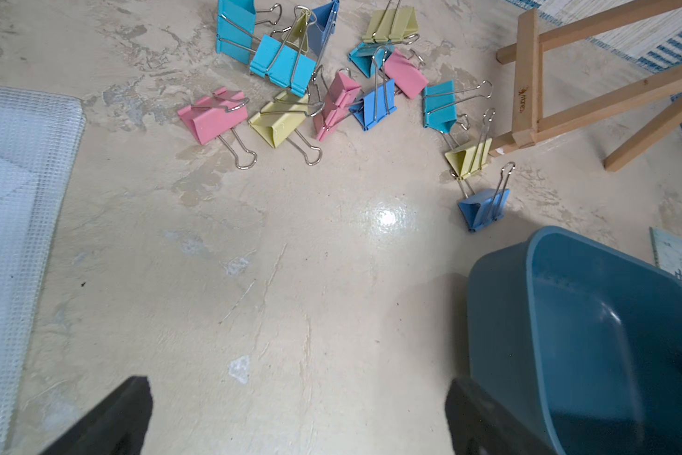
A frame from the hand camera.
Test item: indicate whether the box @ 595,330 is located left or right of the gripper.
Answer: Right.
To aim at the clips @ 341,102, must I shift up or down in what my camera sees?
Answer: Up.
For the clips @ 341,102, what's the left/right correction for the gripper?
Answer: 32 millimetres right.
Robot, how far forward along the gripper's pointing direction is the box @ 595,330 from your fingertips?
Answer: 177 millimetres.
how much further forward from the gripper tips to the clips @ 341,102
Answer: 209 millimetres.
